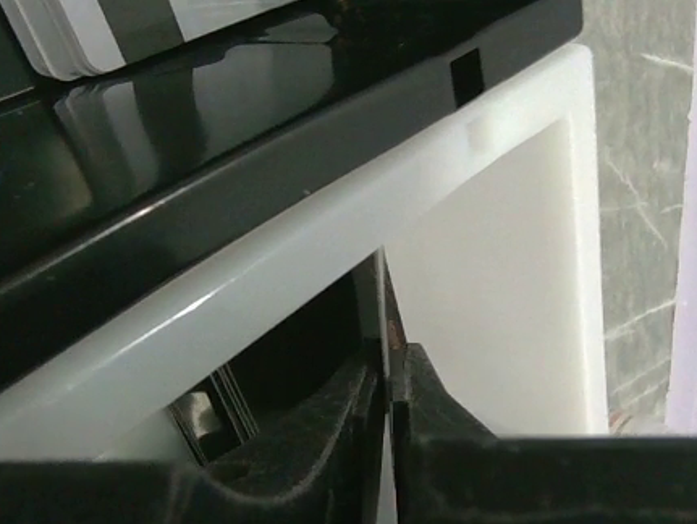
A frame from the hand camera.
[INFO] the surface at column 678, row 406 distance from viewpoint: 45.6 centimetres.
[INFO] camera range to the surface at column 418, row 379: 11.1 centimetres.
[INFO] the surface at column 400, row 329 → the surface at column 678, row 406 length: 37.0 centimetres.
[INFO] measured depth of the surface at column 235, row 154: 7.3 centimetres.
